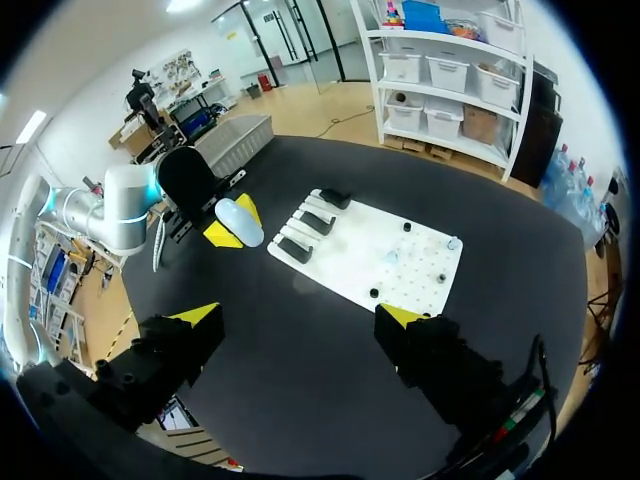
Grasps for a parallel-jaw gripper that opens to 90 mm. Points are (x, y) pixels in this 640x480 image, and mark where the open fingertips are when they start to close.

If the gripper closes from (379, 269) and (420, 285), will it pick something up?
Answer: No

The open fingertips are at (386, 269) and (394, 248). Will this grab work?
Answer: Yes

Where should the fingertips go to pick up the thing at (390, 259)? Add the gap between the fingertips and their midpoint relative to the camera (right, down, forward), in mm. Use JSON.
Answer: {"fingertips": [[372, 252], [411, 266]], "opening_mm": 63, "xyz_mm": [122, 37, 288]}

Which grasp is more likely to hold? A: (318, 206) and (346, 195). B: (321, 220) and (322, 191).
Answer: A

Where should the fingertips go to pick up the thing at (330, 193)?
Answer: [[329, 216], [346, 190]]

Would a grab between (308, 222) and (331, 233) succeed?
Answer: No

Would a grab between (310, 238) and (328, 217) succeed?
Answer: Yes

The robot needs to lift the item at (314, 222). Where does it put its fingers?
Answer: [[313, 237], [326, 218]]

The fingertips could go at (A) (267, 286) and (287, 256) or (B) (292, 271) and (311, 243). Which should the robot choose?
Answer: B

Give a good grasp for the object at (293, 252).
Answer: [[292, 266], [306, 245]]

